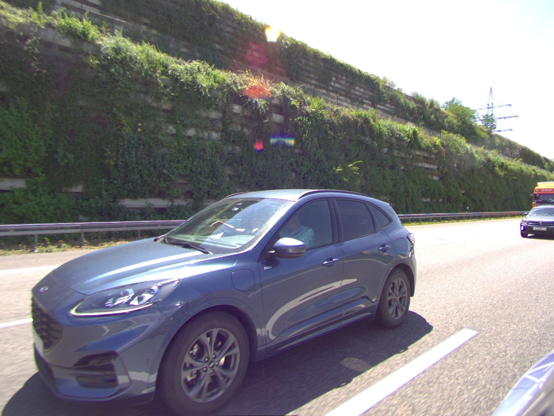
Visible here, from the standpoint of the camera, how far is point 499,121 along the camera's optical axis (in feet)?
247

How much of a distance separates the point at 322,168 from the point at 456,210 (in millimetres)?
23399

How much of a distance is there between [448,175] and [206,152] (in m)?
32.3

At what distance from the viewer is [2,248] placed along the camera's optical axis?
1082 cm

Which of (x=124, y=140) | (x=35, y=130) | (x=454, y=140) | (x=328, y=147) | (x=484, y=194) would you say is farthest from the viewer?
(x=484, y=194)

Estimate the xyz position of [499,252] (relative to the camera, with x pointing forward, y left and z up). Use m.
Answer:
(11.03, -6.84, -1.32)

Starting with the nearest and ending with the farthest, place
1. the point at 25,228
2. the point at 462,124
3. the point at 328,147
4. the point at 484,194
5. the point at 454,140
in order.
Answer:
the point at 25,228 < the point at 328,147 < the point at 454,140 < the point at 484,194 < the point at 462,124

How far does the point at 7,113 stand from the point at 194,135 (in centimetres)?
822

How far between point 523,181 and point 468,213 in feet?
123

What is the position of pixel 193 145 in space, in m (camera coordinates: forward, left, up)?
(17.77, 4.41, 3.14)

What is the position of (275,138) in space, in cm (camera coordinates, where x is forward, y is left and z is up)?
(2212, 12, 432)

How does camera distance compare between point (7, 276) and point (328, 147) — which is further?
point (328, 147)

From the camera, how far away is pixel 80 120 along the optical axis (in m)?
14.3

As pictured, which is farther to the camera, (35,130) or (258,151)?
(258,151)

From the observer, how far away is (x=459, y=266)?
27.6ft

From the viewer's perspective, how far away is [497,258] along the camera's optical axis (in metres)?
9.65

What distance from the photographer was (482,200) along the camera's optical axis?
155 feet

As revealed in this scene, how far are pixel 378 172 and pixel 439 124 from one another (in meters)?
30.3

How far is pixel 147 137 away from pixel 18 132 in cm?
523

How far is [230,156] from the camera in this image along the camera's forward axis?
1935 cm

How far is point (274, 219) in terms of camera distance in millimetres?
4043

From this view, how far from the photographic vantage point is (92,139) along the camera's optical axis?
573 inches

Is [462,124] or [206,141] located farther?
[462,124]
